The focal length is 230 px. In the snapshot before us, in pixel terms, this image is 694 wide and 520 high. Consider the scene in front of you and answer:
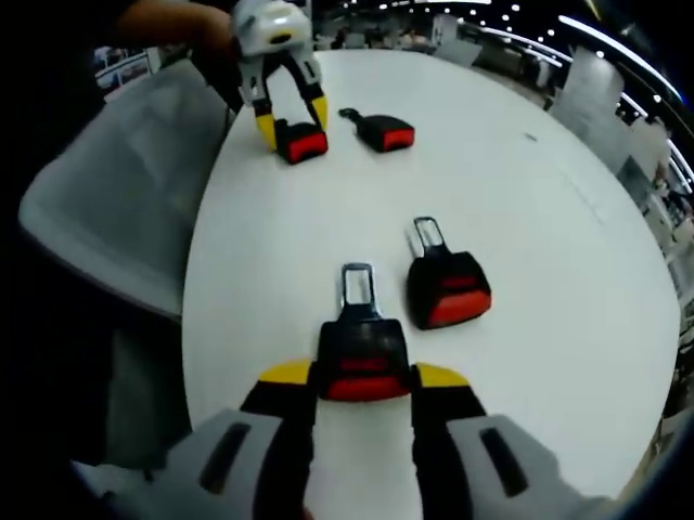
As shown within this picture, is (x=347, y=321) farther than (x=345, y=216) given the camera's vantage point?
No

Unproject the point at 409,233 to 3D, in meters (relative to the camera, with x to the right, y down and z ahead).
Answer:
(0.046, -0.026, 0.184)

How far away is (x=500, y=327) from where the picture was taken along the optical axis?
0.462ft

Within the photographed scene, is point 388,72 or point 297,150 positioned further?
point 388,72

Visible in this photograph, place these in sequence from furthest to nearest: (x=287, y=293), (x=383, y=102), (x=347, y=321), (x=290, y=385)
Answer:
(x=383, y=102)
(x=287, y=293)
(x=347, y=321)
(x=290, y=385)

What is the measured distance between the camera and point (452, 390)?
0.075 m

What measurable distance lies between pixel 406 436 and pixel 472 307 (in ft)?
0.292

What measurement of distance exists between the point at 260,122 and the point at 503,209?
0.285 metres

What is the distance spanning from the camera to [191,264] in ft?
0.554

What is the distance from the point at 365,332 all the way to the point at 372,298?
29 mm

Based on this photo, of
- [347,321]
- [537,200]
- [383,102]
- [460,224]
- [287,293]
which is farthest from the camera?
[383,102]

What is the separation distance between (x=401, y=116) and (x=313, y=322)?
349 mm

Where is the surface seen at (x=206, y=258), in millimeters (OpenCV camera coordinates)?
(-129, -6, 172)

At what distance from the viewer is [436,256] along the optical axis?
0.476 ft

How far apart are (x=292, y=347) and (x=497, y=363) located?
14.1 centimetres

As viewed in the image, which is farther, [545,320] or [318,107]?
[318,107]

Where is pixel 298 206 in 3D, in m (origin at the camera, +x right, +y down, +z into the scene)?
(-0.050, -0.054, 0.201)

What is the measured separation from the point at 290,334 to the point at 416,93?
55.1 cm

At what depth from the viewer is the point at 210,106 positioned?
11.36 inches

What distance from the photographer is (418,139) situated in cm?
27.2

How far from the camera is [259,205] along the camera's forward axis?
204 mm

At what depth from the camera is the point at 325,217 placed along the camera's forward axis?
0.193 m

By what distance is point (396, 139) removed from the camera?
0.769 feet
